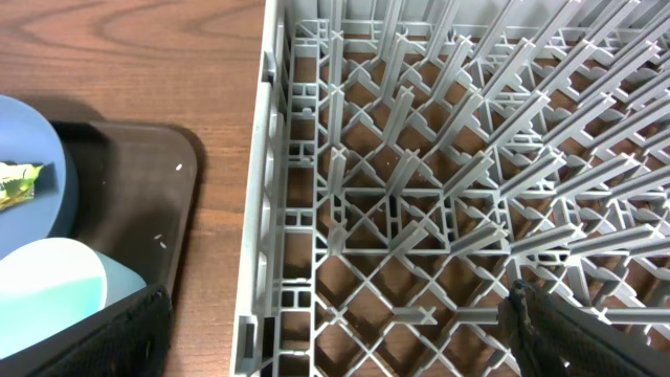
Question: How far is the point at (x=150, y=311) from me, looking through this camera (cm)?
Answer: 8cm.

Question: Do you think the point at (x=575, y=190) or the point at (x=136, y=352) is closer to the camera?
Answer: The point at (x=136, y=352).

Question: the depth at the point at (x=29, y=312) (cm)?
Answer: 22cm.

